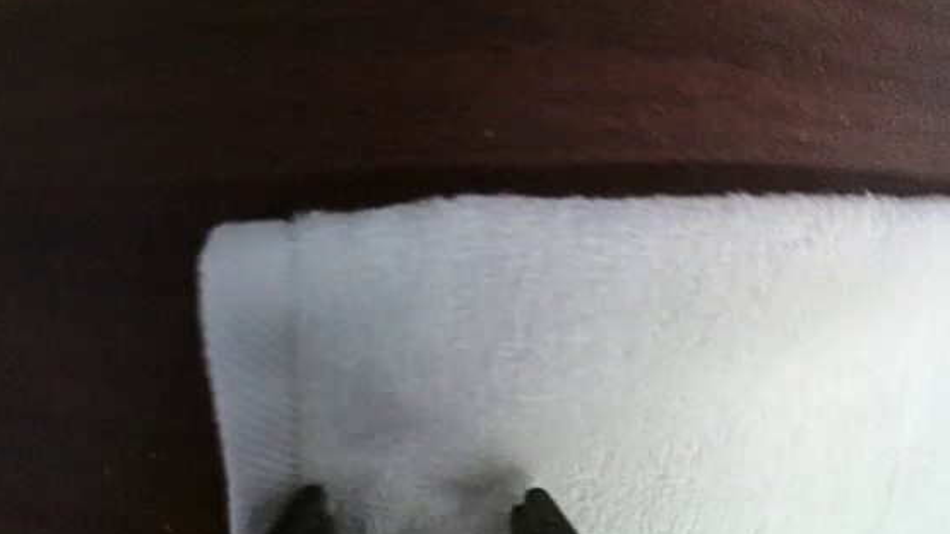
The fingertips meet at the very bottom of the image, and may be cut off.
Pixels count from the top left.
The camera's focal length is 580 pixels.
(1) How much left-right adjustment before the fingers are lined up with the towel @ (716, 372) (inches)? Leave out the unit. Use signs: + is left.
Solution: -2.2
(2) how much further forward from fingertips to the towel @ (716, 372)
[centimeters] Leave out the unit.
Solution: 1.5
